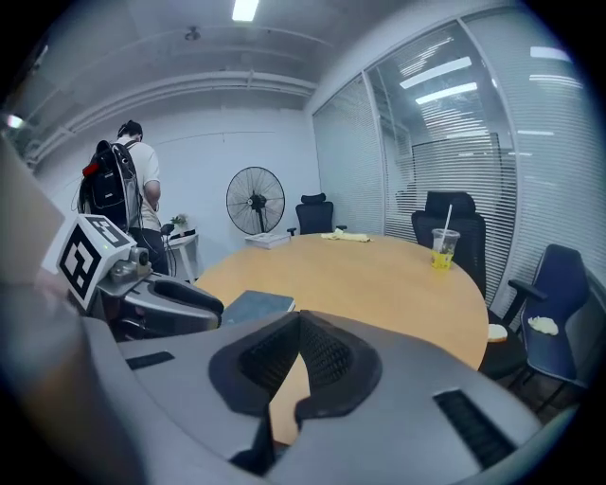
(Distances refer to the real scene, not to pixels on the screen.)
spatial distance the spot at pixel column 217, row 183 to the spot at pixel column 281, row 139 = 1.19 m
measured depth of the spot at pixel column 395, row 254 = 0.53 m
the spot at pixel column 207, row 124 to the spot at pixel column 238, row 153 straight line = 0.67 m
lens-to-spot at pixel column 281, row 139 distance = 1.97 m
